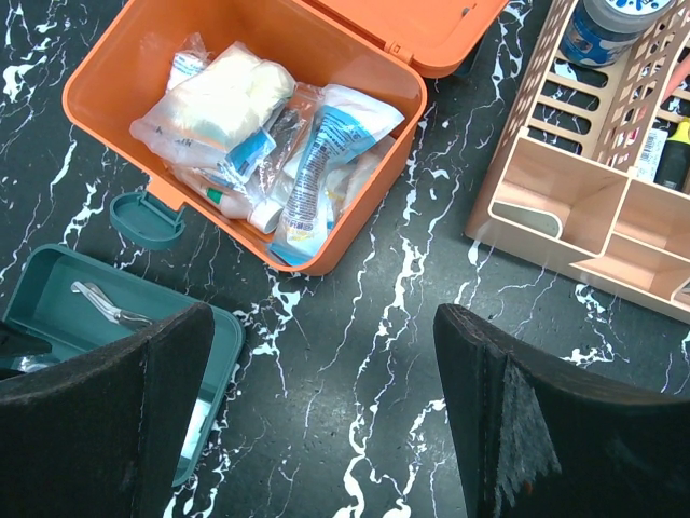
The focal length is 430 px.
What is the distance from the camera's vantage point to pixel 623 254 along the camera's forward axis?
34.8cm

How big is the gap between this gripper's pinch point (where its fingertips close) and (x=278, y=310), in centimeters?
24.9

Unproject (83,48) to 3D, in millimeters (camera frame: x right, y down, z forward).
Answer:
(-270, -221, 432)

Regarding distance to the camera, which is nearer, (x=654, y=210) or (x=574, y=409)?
(x=574, y=409)

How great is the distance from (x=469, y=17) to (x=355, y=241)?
0.647ft

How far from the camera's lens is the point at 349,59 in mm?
312

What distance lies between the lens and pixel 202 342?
13.6 cm

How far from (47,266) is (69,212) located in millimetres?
56

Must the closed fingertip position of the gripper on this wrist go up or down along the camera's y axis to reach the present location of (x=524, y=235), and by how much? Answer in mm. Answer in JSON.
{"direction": "up", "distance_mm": 37}

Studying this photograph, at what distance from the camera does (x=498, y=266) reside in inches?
14.98

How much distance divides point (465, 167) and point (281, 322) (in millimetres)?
221

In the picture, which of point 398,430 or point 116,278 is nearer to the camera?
point 398,430

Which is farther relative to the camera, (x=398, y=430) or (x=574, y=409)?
(x=398, y=430)

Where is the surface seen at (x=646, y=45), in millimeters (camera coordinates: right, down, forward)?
(254, -183, 355)

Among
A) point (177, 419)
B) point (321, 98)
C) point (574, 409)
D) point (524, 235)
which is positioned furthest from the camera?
point (321, 98)

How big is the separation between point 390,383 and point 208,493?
192 mm

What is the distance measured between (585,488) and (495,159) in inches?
13.48

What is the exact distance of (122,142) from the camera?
32.2 centimetres

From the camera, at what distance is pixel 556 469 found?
0.069 m

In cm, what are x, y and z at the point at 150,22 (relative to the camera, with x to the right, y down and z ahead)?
(-14.6, -18.0, 31.4)

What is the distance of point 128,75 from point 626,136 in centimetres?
38.7

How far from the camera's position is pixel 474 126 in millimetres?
395

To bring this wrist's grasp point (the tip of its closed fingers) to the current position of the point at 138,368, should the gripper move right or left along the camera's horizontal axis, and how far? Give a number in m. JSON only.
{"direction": "left", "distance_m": 0.037}

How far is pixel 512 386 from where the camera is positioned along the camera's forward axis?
0.085 m

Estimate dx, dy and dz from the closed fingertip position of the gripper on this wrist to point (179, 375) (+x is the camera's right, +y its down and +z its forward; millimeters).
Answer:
(-38, 14, -33)

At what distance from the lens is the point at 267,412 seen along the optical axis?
38.3 centimetres

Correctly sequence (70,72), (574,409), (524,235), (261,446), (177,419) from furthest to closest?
(70,72)
(261,446)
(524,235)
(177,419)
(574,409)
